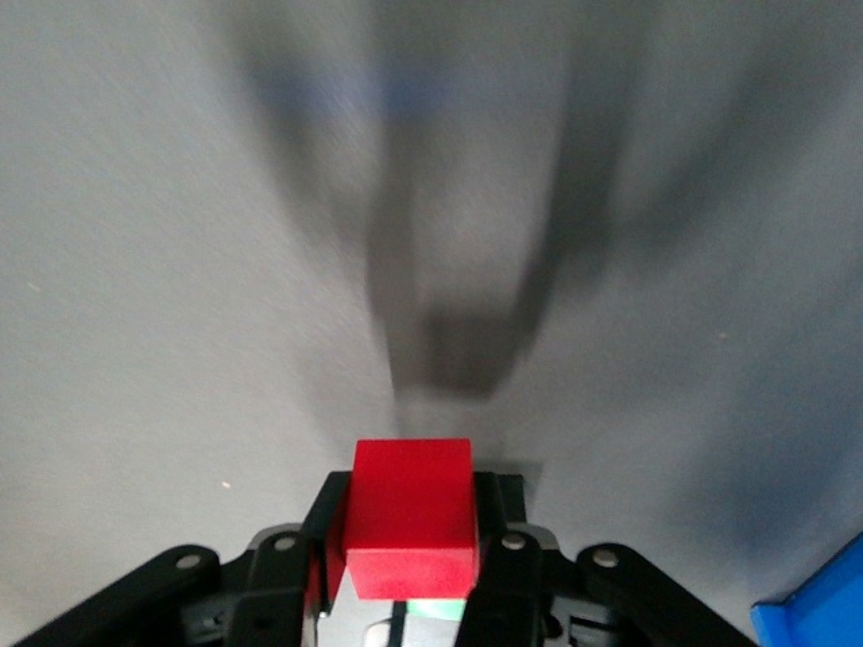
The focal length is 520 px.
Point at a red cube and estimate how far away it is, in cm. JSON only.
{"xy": [411, 515], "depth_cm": 13.9}
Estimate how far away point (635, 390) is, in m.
0.19
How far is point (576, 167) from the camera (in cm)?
13.2
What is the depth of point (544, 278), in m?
0.16
